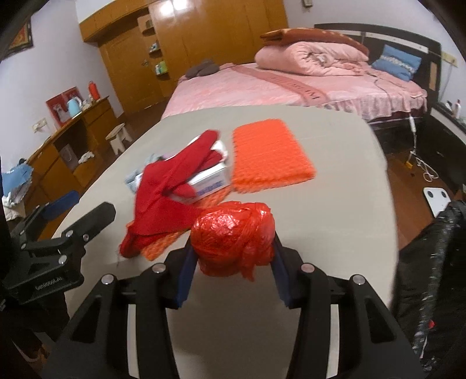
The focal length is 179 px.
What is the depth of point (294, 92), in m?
0.631
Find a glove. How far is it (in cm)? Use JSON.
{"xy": [172, 186], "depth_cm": 16.4}
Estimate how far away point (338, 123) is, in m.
0.289
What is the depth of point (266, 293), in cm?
12.9
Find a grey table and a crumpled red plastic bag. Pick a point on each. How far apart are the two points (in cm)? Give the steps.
Grey table: pixel (334, 181), depth ≈ 19.6 cm
Crumpled red plastic bag: pixel (233, 240), depth ≈ 9.6 cm
Difference in the image plane ≈ 13.2 cm
Depth difference = 19.6 - 9.6 = 10.0 cm
Straight-line distance = √(difference in the image plane² + depth difference²) = √(13.2² + 10.0²) = 16.6 cm
